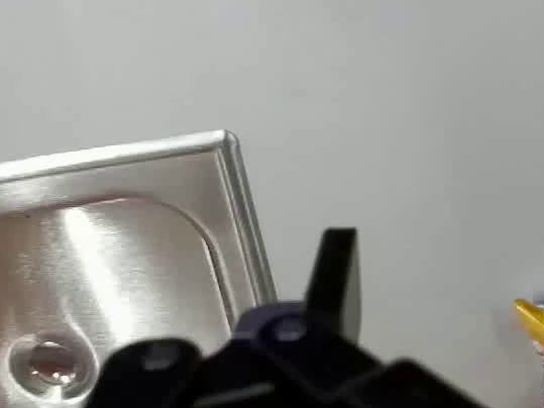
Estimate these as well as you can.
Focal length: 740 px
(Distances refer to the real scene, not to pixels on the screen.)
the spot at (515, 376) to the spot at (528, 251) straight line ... 10 centimeters
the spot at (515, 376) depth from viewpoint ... 51 centimeters
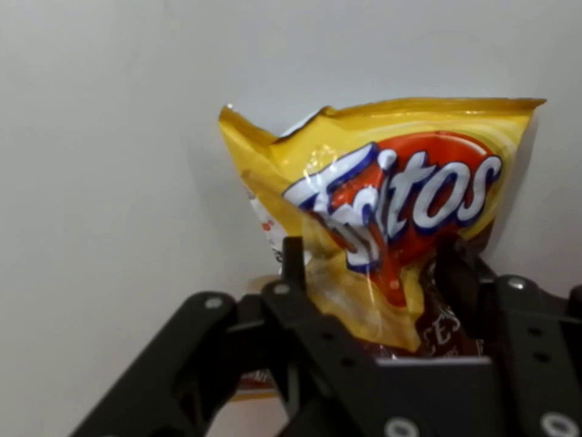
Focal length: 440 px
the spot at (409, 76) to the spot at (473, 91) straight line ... 3 centimeters
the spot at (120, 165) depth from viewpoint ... 20 centimeters
